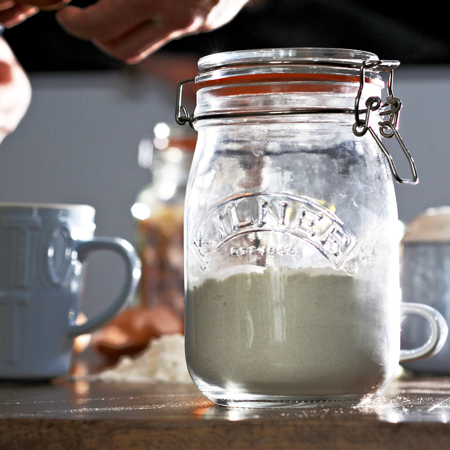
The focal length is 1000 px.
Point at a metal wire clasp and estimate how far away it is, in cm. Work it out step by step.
Pixel: (385, 124)
Opposite edges: (362, 63), (405, 184)
Size in the image = sqrt((405 - 362)**2 + (184 - 63)**2) = 128 px
Physical size ~ 6.4 cm
Depth = focal length * physical size / size in the image = 1000 * 6.4 / 128 = 50.0 cm
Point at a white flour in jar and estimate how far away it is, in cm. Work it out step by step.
Pixel: (288, 333)
Opposite edges: (186, 326), (389, 342)
Size in the image = sqrt((389 - 186)**2 + (342 - 326)**2) = 204 px
Physical size ~ 9.5 cm
Depth = focal length * physical size / size in the image = 1000 * 9.5 / 204 = 46.6 cm
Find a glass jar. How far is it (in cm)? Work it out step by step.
Pixel: (291, 229)
Opposite edges: (291, 48), (291, 402)
Size in the image = 402 - 48 = 354 px
Physical size ~ 17.1 cm
Depth = focal length * physical size / size in the image = 1000 * 17.1 / 354 = 48.3 cm
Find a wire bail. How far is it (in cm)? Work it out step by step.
Pixel: (358, 123)
Opposite edges: (177, 99), (398, 119)
Size in the image = sqrt((398 - 177)**2 + (119 - 99)**2) = 222 px
Physical size ~ 11.1 cm
Depth = focal length * physical size / size in the image = 1000 * 11.1 / 222 = 50.0 cm
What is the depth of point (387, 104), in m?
0.506
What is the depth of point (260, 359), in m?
0.463
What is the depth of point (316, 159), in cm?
48.7
